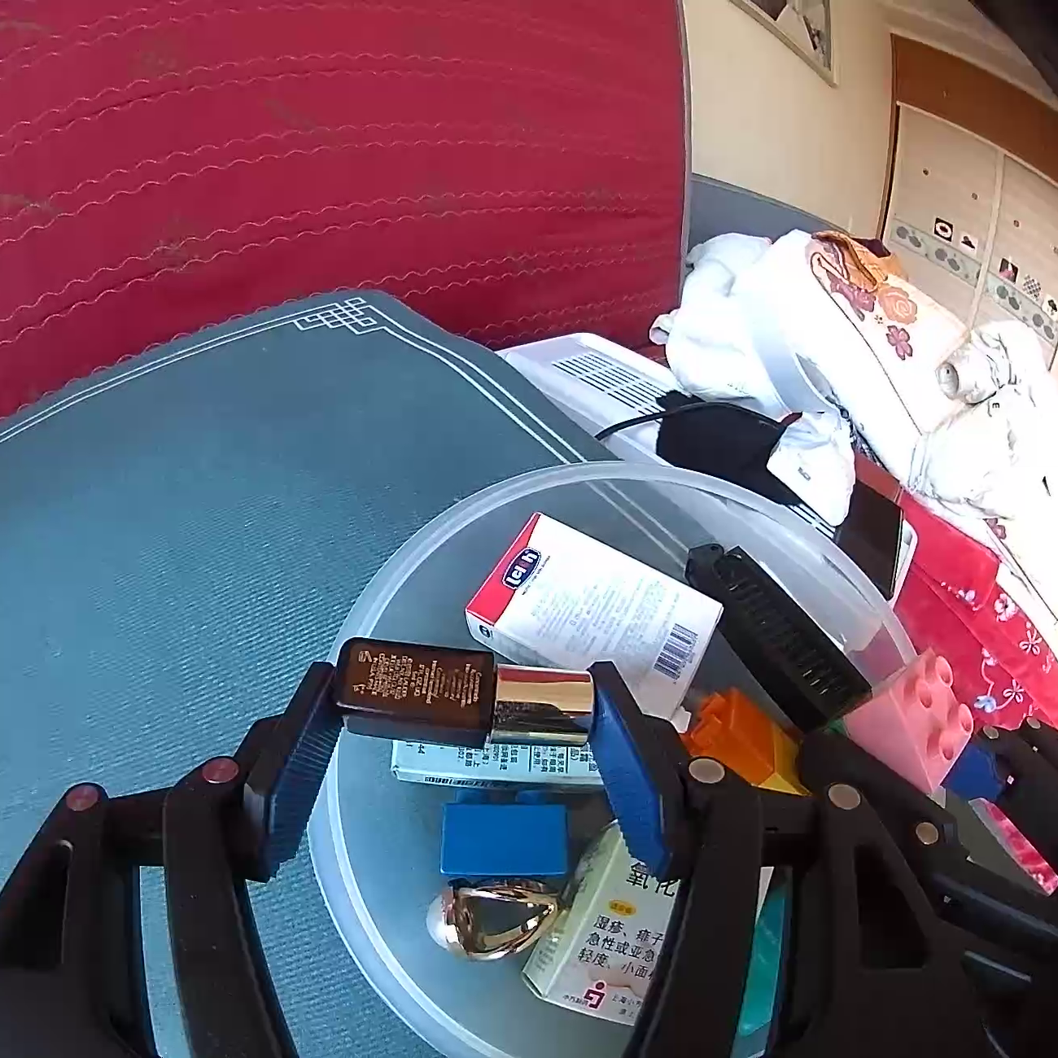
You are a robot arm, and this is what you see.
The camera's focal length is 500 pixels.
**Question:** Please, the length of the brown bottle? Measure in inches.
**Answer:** About 2.2 inches.

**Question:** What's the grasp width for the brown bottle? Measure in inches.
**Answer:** About 0.8 inches.

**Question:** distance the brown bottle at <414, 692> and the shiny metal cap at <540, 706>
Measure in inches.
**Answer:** About 1.1 inches.

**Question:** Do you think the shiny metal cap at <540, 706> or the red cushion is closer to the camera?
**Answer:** The shiny metal cap.

